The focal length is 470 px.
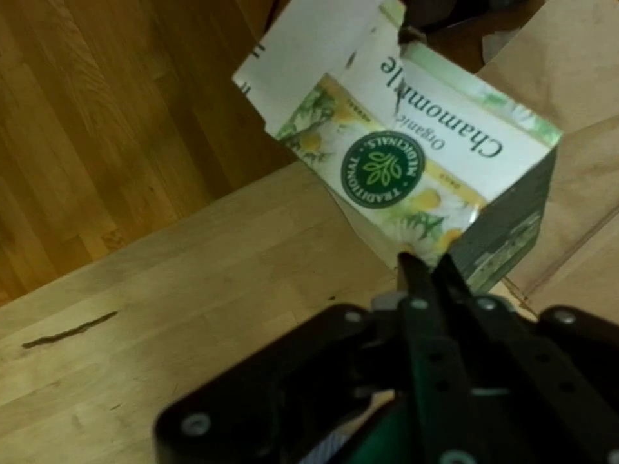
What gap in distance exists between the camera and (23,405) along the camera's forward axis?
0.381 meters

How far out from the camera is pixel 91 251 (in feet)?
4.529

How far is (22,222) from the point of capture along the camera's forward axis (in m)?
1.393

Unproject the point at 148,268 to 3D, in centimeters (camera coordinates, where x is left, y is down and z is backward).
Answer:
(11.5, 2.6, -34.7)

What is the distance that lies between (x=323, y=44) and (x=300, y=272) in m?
0.191

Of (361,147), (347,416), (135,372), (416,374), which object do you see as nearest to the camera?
(416,374)

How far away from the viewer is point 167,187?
1.310m

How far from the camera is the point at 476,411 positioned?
3.09 inches

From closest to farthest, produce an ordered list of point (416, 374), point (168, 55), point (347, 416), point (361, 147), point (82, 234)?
point (416, 374), point (347, 416), point (361, 147), point (168, 55), point (82, 234)

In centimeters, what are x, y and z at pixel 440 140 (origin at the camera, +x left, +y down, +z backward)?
(-4.7, -3.3, -16.7)

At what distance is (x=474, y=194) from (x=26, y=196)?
148.7 centimetres

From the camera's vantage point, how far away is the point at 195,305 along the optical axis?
0.347m

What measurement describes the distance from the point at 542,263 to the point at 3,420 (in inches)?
16.58

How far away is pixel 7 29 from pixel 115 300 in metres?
1.279

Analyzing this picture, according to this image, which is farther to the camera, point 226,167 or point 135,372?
point 226,167

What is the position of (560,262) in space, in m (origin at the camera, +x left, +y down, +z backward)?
(-0.165, 0.020, -0.302)

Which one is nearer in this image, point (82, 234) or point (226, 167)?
point (226, 167)

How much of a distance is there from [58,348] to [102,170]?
1063 millimetres

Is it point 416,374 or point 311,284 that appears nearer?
point 416,374

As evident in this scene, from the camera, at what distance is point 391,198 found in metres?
0.166

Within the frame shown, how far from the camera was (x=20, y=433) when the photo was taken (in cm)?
38.6

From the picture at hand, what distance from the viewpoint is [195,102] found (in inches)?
49.39

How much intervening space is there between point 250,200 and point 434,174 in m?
0.185
